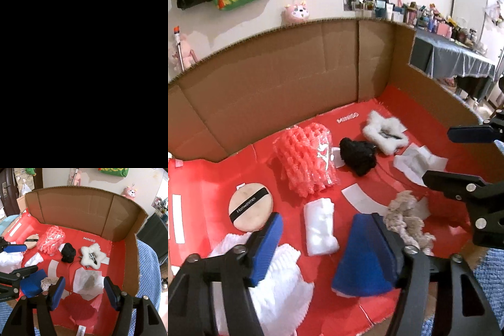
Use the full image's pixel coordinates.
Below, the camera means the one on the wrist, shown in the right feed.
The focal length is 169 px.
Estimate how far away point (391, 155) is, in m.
0.196
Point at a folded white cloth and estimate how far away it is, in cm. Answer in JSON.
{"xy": [320, 231], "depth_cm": 13.5}
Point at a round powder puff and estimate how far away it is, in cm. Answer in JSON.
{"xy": [250, 207], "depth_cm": 16.0}
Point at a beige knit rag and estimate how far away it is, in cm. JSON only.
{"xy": [407, 219], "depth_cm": 13.6}
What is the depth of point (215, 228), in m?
0.147
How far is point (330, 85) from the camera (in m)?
0.204
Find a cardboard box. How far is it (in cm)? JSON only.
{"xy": [284, 80], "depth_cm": 17.0}
